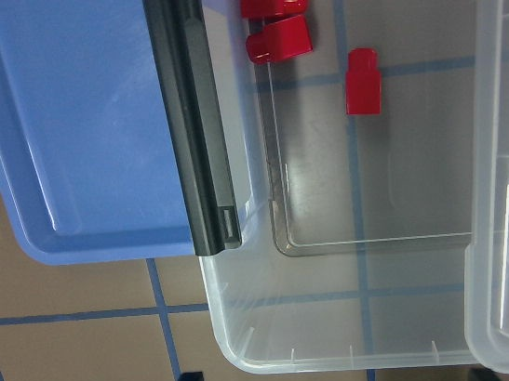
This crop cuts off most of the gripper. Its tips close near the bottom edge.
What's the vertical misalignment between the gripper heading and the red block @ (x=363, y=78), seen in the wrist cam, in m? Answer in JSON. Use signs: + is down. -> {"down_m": -0.160}
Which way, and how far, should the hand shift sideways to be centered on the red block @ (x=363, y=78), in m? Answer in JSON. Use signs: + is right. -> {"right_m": 0.041}
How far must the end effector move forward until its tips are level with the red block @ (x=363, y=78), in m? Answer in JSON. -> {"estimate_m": 0.237}
